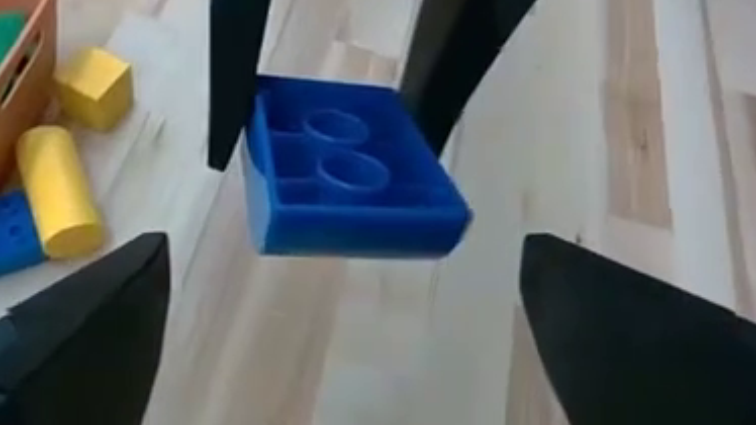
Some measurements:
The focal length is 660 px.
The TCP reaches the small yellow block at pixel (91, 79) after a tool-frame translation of 4.4 in left, 0.9 in down and 9.5 in forward.
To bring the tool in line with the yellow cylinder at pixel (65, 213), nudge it left.
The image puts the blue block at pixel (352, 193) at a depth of 4.3 in.
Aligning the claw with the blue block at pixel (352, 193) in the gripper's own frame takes 0.0 in right and 0.5 in up.
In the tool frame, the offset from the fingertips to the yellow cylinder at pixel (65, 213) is 4.4 in left, 2.8 in down and 7.1 in forward.
